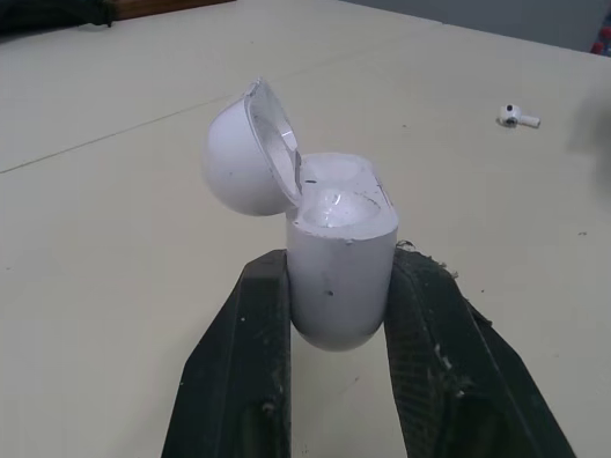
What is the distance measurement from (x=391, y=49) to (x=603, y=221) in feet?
1.047

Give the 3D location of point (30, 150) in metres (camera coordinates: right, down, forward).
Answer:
(-0.165, -0.047, 0.268)

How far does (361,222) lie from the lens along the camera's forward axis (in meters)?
0.079

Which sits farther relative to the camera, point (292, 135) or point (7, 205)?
point (7, 205)

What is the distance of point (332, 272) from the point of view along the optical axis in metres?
0.078

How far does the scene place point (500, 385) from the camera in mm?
61

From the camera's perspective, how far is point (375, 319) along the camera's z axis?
0.280ft

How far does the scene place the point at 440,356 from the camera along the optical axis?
64 millimetres

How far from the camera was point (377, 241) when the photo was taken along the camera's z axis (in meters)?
0.077

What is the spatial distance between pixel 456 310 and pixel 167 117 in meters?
0.289

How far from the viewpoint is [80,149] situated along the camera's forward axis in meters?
0.273

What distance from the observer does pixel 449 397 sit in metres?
0.061

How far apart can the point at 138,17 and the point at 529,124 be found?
45.6cm

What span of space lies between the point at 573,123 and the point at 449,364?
34.8 centimetres

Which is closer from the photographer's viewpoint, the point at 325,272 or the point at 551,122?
the point at 325,272

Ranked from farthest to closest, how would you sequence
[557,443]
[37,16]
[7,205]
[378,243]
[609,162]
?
[37,16] → [609,162] → [7,205] → [378,243] → [557,443]

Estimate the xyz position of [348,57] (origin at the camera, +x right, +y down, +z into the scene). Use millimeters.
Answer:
(43, -172, 452)

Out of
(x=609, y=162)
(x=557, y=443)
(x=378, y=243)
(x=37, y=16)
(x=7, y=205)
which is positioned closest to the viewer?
(x=557, y=443)

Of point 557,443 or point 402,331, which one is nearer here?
point 557,443

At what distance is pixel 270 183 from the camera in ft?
0.262

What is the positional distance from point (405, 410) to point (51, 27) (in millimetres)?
544

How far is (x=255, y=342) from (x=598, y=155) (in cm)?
31.7

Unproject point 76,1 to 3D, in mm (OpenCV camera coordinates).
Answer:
(-236, -235, 461)
